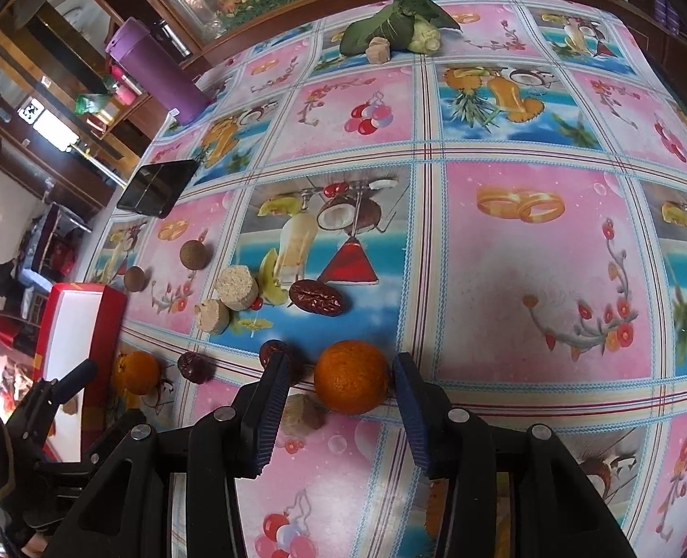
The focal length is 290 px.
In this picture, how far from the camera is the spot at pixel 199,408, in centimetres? It's 16.0 cm away.
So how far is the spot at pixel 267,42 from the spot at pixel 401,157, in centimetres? 41.3 cm or so.
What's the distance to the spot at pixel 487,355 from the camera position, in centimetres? The camera is 11.8 cm from the spot at pixel 487,355.
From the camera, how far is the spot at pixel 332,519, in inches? The depth is 4.2 in.
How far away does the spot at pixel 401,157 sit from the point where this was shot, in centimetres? About 17.9 cm.
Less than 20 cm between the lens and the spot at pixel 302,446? yes
